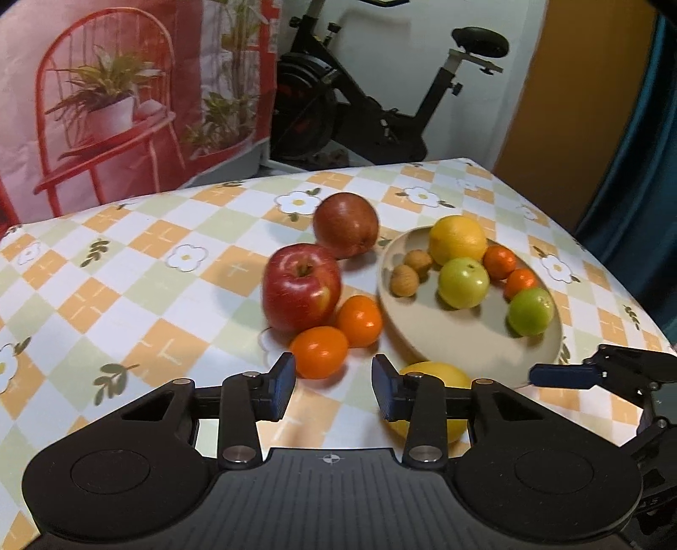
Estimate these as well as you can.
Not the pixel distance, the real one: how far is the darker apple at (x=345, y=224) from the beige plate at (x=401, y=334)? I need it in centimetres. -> 11.1
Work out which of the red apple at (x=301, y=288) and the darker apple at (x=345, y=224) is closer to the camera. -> red apple
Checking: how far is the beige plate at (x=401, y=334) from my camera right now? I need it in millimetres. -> 226
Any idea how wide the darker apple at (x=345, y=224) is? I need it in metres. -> 0.062
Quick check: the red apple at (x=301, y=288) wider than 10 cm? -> no
